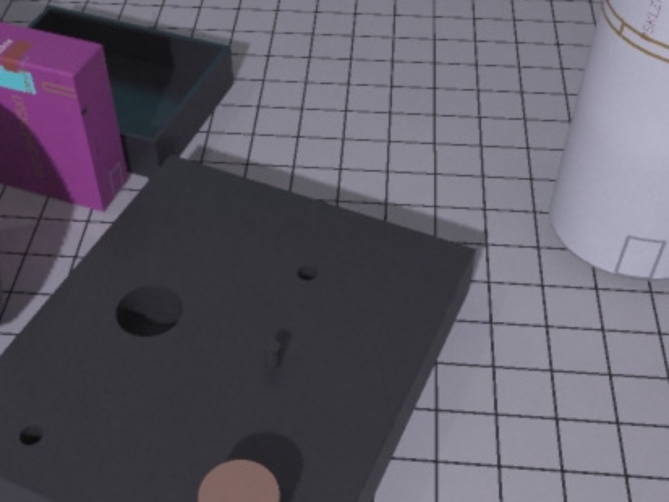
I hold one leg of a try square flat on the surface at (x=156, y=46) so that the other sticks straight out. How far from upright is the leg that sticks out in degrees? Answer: 90
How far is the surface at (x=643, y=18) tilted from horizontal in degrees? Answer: 90
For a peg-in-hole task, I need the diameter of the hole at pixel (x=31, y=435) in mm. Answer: 6
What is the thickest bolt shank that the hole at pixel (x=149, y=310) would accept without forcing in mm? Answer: 19
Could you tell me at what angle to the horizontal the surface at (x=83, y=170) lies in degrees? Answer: 90
